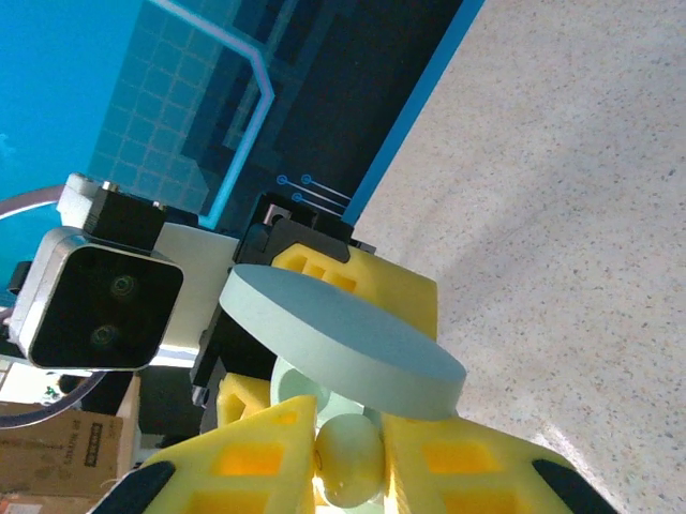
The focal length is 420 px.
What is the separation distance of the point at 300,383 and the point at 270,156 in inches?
24.86

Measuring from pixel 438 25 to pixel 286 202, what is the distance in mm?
650

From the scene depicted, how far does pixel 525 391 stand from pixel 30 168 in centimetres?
70.7

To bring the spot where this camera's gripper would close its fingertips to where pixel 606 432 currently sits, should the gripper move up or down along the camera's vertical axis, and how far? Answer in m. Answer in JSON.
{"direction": "down", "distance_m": 0.095}

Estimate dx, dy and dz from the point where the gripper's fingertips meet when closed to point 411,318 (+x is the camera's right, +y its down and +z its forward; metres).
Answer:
(0.018, -0.018, 0.028)

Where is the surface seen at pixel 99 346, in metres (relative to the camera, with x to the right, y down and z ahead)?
(-0.081, 0.028, 0.137)

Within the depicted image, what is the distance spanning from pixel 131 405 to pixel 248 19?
1.994m

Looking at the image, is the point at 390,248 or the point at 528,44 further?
the point at 390,248

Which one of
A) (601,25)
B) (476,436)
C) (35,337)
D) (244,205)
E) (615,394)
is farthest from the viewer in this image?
(244,205)

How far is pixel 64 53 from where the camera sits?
0.552 metres

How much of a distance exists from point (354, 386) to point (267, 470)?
0.020m

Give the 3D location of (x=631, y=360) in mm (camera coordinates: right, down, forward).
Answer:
(218, 75, 315)

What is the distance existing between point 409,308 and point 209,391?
0.091 metres

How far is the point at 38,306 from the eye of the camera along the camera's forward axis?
0.406 ft

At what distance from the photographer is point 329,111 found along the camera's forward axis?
0.701 meters

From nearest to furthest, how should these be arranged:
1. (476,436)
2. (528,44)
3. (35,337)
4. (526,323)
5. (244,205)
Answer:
(476,436) → (35,337) → (526,323) → (528,44) → (244,205)

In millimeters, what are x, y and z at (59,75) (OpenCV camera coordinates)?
(-386, -252, 562)

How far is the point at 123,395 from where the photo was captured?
7.280ft

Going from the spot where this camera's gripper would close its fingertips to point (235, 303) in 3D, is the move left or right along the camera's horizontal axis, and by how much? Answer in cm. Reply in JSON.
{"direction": "left", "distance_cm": 2.4}

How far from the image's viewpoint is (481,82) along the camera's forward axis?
0.560 meters

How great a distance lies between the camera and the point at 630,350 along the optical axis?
31.8 centimetres

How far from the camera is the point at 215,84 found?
627 mm

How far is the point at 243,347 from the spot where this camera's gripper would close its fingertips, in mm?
87

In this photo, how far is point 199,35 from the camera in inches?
23.26

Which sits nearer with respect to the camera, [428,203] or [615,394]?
[615,394]

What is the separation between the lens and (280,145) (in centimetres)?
70.3

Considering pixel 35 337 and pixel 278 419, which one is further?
pixel 35 337
